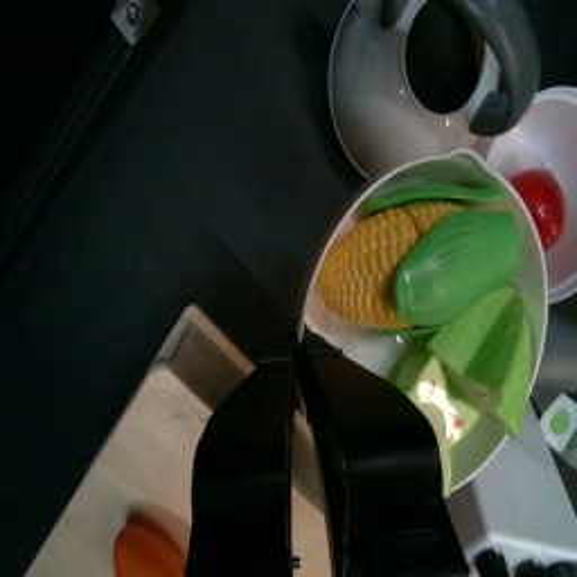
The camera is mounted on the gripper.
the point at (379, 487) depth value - 71 mm.
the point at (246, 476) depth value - 70 mm.
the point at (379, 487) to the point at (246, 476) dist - 27 mm.
